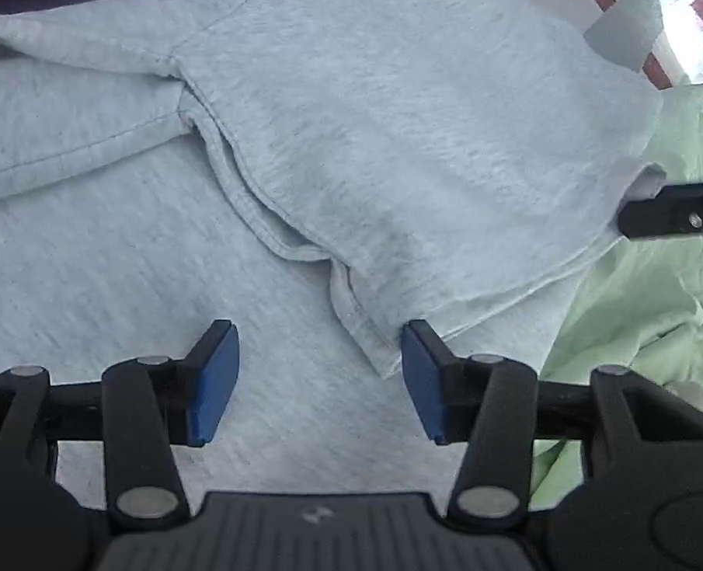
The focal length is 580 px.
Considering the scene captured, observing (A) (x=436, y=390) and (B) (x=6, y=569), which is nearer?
(B) (x=6, y=569)

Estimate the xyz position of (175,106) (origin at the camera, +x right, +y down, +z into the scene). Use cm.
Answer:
(-6.0, -6.0, 18.6)

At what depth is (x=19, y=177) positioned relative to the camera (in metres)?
0.15

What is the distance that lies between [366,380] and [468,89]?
0.504 feet

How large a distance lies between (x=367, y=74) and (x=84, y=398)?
18.8 centimetres

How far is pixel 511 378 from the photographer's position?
10.0 centimetres

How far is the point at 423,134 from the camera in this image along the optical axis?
0.24m

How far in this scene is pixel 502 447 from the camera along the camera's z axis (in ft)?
0.26

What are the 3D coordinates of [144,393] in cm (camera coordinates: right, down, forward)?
(-3.4, 1.8, 9.2)

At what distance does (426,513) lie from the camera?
66 millimetres

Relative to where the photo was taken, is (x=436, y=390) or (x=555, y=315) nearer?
(x=436, y=390)

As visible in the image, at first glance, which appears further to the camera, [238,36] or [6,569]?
[238,36]

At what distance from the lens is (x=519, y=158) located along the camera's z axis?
266 mm

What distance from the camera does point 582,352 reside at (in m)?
0.30

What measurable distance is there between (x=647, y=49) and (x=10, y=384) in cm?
61.5

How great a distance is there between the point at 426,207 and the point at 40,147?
137 mm

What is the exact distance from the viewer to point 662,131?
0.40 m
